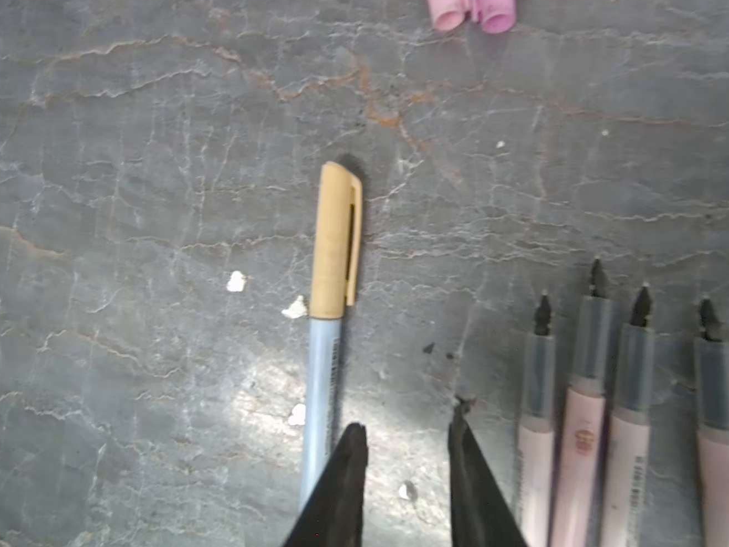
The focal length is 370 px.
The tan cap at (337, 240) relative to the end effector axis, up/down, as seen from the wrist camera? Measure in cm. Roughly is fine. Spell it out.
Two centimetres up
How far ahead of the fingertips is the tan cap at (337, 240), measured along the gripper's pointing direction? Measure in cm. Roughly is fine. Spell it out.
Seven centimetres
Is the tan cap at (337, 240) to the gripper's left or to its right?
Left
